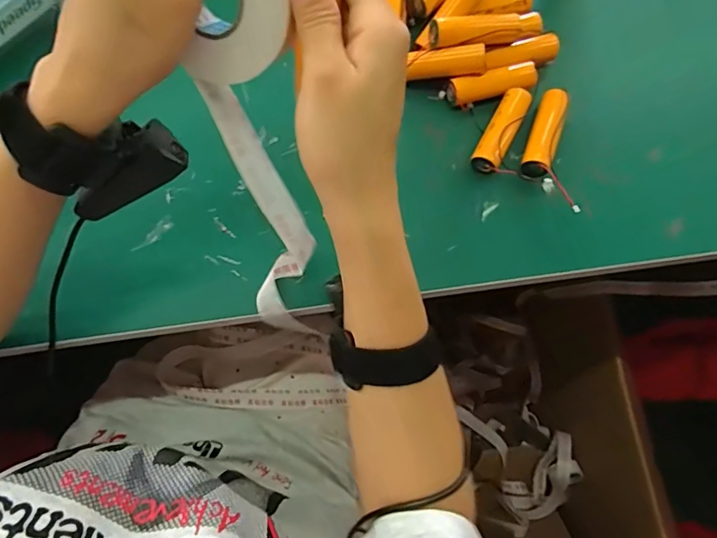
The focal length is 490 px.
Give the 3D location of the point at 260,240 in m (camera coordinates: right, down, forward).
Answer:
(-0.076, -0.022, 0.369)

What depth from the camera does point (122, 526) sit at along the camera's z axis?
0.792 feet

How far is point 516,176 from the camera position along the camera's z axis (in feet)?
1.290

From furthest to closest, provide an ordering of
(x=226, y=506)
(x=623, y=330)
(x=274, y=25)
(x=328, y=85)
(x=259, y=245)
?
(x=623, y=330) → (x=259, y=245) → (x=226, y=506) → (x=274, y=25) → (x=328, y=85)

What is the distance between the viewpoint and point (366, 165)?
0.213 m

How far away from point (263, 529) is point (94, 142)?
22.2 cm

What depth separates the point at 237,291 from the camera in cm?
35.4

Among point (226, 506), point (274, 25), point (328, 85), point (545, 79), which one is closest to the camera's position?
point (328, 85)

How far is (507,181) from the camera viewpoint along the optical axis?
1.296 feet

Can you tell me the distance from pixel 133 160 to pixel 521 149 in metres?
0.292

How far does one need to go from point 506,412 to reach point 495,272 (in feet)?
1.956

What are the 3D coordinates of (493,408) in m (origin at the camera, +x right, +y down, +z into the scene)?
(0.234, 0.242, 0.860)

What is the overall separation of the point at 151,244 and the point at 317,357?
0.224m

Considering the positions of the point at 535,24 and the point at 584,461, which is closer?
the point at 535,24

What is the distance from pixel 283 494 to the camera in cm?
44.4

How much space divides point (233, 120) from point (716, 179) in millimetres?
396

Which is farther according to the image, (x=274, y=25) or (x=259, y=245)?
(x=259, y=245)

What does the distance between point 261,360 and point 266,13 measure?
0.357 metres

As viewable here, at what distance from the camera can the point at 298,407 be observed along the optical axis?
49.2 centimetres

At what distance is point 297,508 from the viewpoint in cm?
42.9

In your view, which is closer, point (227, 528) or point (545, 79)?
point (227, 528)

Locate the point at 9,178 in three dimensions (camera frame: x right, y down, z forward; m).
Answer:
(-0.190, -0.049, 0.253)

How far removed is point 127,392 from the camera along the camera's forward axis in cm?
49.9
